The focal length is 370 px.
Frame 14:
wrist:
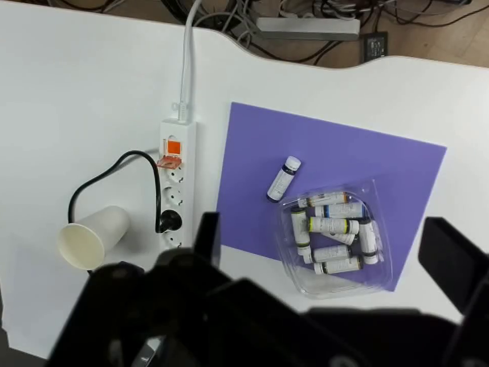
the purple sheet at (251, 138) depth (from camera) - 0.606 m
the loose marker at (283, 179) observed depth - 0.593 m
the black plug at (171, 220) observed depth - 0.649 m
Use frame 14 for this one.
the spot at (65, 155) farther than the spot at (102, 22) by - 0.110 m
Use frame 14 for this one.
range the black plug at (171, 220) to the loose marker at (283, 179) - 0.209 m
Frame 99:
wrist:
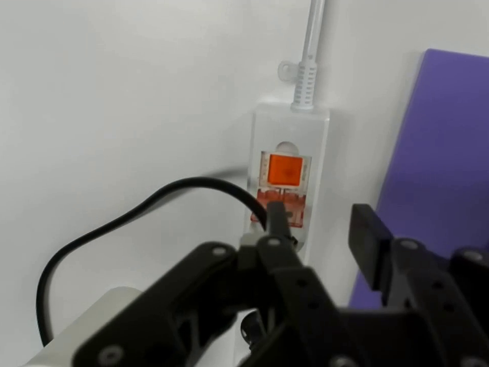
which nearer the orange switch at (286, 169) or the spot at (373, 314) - the spot at (373, 314)
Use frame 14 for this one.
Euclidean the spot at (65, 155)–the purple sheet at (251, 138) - 0.358 m
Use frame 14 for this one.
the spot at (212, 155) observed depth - 0.634 m
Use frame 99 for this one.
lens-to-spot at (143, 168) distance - 0.307 m
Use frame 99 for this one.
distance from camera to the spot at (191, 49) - 0.267 m
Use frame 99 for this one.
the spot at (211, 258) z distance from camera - 0.115 m
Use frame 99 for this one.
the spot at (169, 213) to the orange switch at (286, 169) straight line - 0.119 m
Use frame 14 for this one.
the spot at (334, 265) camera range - 0.625 m
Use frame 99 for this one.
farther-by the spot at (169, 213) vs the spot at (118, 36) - 0.045 m
